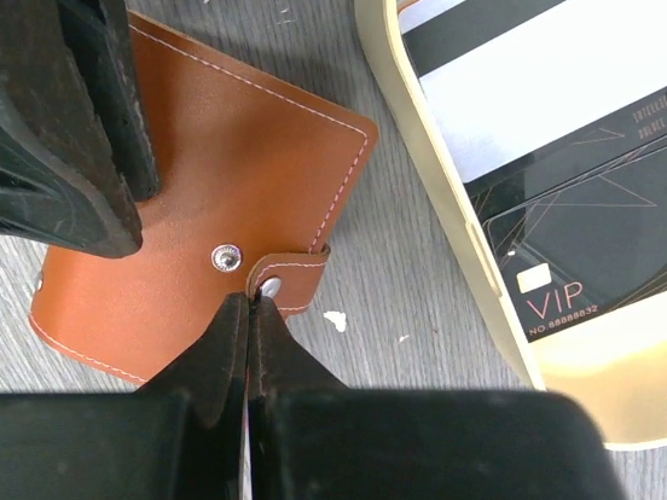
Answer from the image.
Prompt: So how far away from us is the credit cards near (597,92) in this picture?
Response: Roughly 160 millimetres.

Prompt: Distance between the spot at pixel (589,93) and the spot at pixel (92,499) please
Response: Roughly 167 millimetres.

Prompt: Need depth of the spot at pixel (58,158) from the camera.
Response: Roughly 73 millimetres.

Prompt: Let me know the depth of the spot at pixel (613,410).
Response: Roughly 195 millimetres.

Prompt: The spot at pixel (589,93) — depth?
Response: Roughly 159 millimetres.

